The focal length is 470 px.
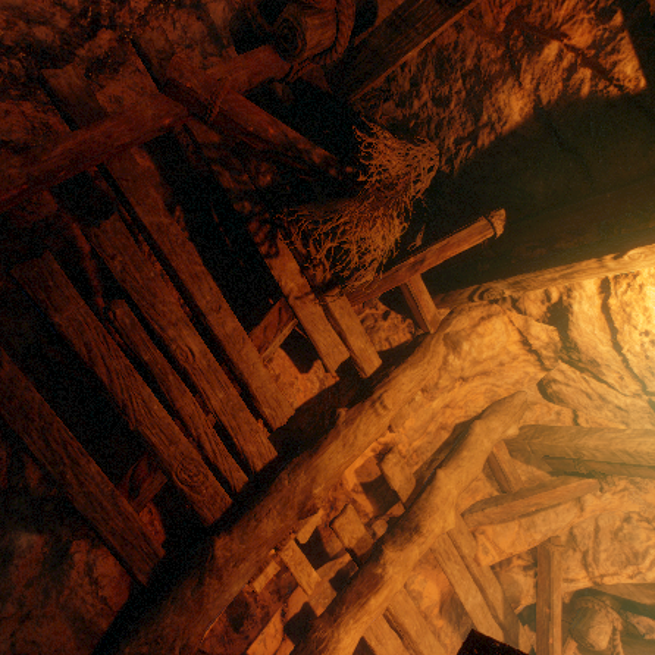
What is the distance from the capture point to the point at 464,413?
4836mm

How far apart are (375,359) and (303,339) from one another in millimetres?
641

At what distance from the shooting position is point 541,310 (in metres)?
4.29

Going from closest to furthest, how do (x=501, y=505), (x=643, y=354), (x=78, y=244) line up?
(x=78, y=244), (x=643, y=354), (x=501, y=505)

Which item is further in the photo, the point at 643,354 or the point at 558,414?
the point at 558,414

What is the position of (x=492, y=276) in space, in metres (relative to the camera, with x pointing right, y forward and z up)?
(1.30, 4.06, 0.37)

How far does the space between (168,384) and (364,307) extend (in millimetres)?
2117

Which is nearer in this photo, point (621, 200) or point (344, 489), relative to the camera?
point (621, 200)

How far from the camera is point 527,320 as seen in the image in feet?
14.4

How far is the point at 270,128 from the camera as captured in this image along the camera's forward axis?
330cm

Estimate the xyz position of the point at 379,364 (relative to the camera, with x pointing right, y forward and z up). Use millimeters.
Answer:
(429, 4142, -350)

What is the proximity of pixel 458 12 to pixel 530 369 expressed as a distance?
2951 millimetres

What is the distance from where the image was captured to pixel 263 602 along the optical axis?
376 centimetres

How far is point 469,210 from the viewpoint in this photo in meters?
4.23

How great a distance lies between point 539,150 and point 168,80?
2.58 meters

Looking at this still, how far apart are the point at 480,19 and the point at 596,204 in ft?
4.83

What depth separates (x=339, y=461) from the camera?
3.39 m

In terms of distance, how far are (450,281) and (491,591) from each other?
3.20m

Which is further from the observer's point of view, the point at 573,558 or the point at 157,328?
the point at 573,558

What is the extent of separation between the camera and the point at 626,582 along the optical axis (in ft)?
16.2

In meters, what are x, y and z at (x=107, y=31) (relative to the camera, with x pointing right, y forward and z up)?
(-1.58, 3.45, 2.08)

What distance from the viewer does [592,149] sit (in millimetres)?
3466

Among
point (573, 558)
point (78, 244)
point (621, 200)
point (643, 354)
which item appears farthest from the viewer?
point (573, 558)
